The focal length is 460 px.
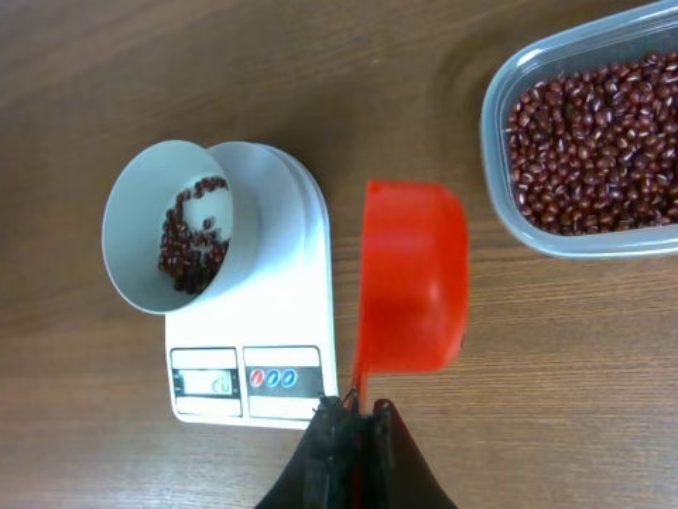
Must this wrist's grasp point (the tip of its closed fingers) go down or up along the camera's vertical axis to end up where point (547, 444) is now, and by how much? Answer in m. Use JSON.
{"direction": "down", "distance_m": 0.085}

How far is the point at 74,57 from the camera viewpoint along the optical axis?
1.708 feet

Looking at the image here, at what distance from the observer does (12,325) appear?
1.712 ft

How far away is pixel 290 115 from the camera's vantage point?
0.388 meters

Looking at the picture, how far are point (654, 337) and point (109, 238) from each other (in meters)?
0.371

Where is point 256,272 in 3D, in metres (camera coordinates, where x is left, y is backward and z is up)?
(0.060, -0.341, -0.013)

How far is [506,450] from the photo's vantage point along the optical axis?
291 millimetres

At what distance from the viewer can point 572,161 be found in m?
0.240

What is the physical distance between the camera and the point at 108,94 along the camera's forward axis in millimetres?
491

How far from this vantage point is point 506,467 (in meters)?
0.290

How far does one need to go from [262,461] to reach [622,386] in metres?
0.268

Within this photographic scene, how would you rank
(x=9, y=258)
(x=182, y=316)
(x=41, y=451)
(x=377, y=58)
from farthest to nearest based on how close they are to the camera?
(x=9, y=258), (x=41, y=451), (x=182, y=316), (x=377, y=58)

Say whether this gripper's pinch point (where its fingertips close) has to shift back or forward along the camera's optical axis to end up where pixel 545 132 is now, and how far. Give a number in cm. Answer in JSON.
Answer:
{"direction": "forward", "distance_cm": 15.2}

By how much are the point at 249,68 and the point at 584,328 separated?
0.343 meters

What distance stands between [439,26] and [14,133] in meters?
0.504

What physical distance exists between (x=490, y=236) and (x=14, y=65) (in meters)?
0.596

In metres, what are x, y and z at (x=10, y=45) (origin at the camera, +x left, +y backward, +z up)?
(0.398, -0.576, 0.253)

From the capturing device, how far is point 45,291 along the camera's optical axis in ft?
1.649

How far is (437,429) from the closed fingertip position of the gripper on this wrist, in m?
0.241

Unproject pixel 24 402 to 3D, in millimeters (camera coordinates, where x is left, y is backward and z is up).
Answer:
(331, -500, -156)

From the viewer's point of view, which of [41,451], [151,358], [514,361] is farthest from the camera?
[41,451]

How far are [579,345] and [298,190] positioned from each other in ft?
0.704

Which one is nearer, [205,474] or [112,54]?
[205,474]

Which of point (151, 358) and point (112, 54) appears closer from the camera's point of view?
point (151, 358)

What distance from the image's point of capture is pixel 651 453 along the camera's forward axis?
25.6 centimetres

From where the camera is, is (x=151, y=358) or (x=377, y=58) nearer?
(x=377, y=58)

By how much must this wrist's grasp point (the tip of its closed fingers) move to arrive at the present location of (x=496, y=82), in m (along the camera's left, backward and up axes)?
(-0.080, -0.147, 0.127)
